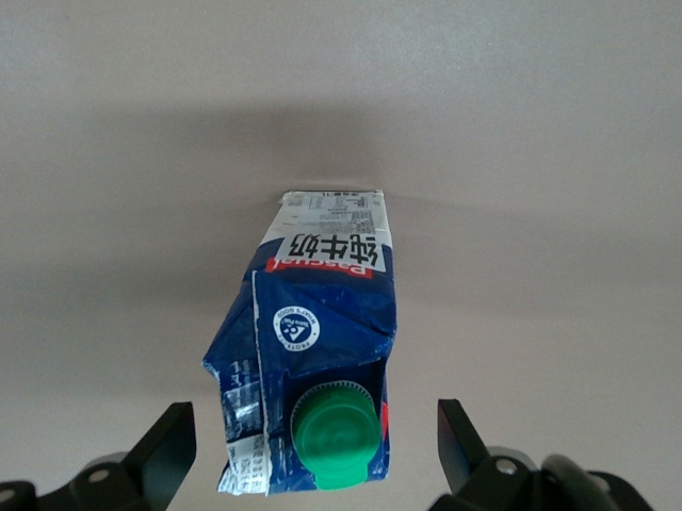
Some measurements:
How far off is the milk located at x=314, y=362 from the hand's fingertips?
approx. 33mm
